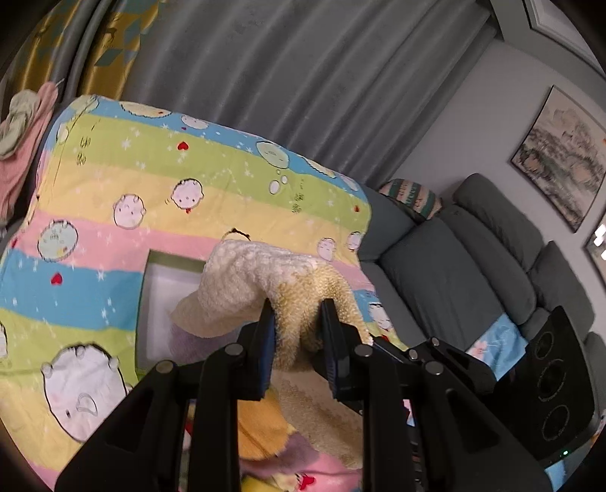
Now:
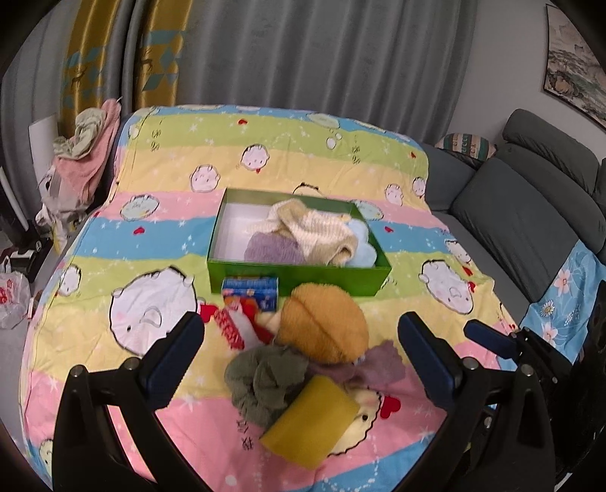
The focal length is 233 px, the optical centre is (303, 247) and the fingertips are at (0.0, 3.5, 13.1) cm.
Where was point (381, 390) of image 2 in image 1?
[300, 472]
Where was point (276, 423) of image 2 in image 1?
out of view
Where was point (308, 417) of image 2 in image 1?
out of view
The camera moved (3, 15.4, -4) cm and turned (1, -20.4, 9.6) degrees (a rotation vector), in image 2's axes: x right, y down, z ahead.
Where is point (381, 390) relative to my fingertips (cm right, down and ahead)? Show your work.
Match in image 1: (300, 472)
Lens distortion: too large to triangulate
Depth by eye ≈ 24.7 cm
Right of the camera ≈ 10.1 cm
Down from the camera ≈ 18.4 cm
From the fingertips = (right, down, depth) - fingertips = (10.1, 18.4, 24.7) - (0.0, 3.5, 13.1) = (10.1, 14.9, 11.6) cm
Between the fingers? no
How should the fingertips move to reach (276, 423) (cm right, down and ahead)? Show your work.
Match in image 1: out of view, so can't triangulate
Depth by eye ≈ 16.4 cm
Right of the camera ≈ -2.4 cm
Down from the camera ≈ 15.8 cm
From the fingertips = (right, down, depth) - fingertips = (-2.4, 15.8, 16.4) - (0.0, 3.5, 13.1) = (-2.4, 12.3, 3.3) cm
Between the fingers? no
